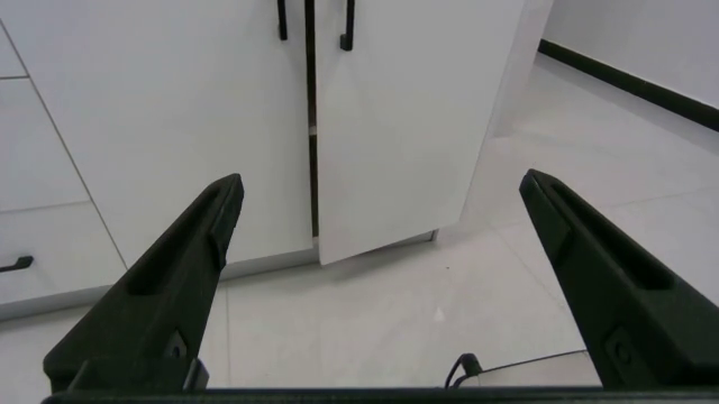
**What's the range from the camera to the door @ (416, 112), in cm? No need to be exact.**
approx. 69 cm

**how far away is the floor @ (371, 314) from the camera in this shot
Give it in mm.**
approx. 826 mm

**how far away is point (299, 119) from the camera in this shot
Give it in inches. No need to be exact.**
approx. 25 in

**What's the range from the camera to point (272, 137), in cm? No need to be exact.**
approx. 64 cm

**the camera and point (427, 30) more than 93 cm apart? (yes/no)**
no

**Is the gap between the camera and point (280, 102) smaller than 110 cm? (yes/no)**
yes

